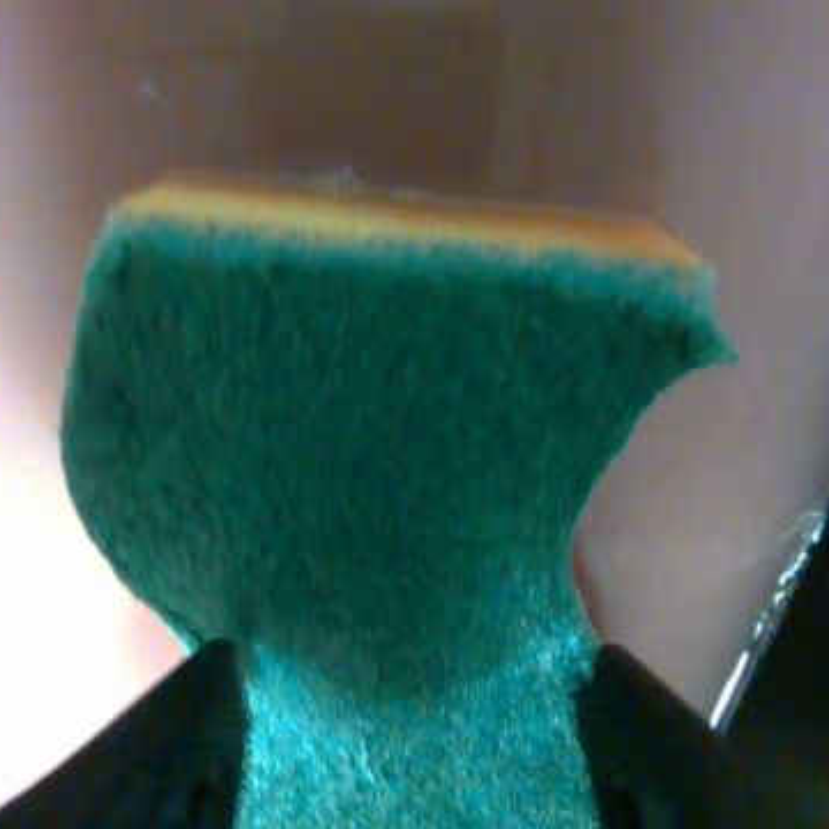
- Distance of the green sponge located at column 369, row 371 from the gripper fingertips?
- 41 millimeters
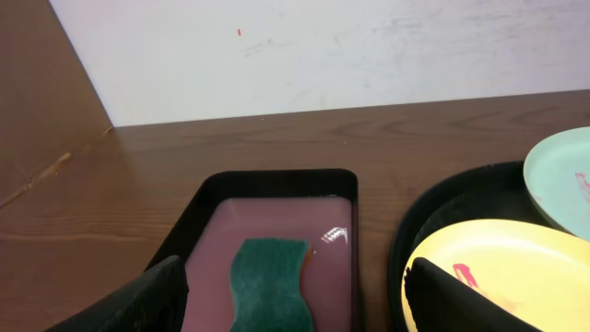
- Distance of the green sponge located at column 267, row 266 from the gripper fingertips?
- 179 millimeters
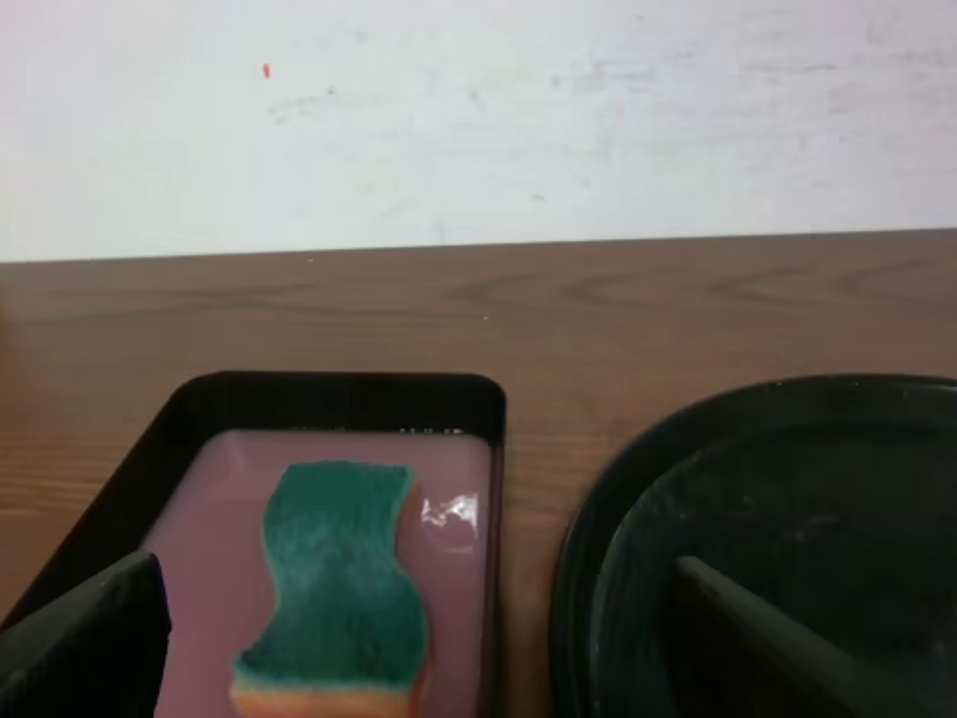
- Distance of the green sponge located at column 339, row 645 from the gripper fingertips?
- 162 millimeters
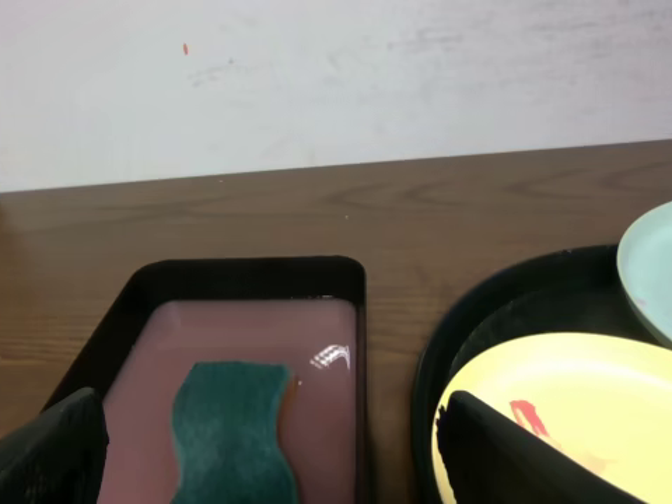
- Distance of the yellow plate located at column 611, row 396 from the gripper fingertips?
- 258 millimeters
